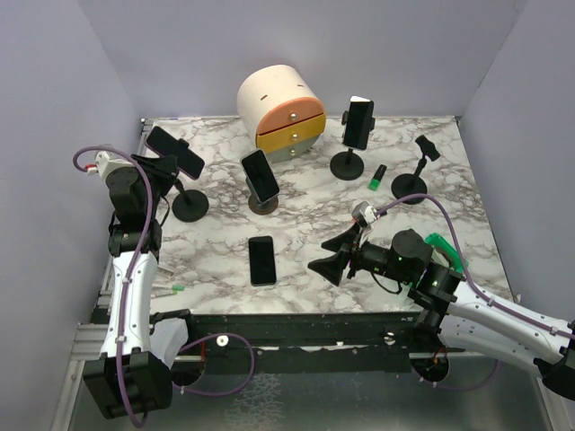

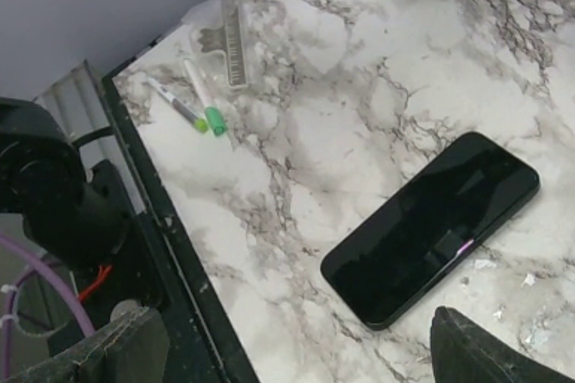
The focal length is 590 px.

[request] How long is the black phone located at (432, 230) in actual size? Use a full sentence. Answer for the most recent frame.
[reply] At its longest, the black phone located at (432, 230) measures roughly 14.7 cm.
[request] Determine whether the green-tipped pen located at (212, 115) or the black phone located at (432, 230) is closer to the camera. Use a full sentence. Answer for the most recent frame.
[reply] Comparing the green-tipped pen located at (212, 115) and the black phone located at (432, 230), the smaller distance from the camera belongs to the black phone.
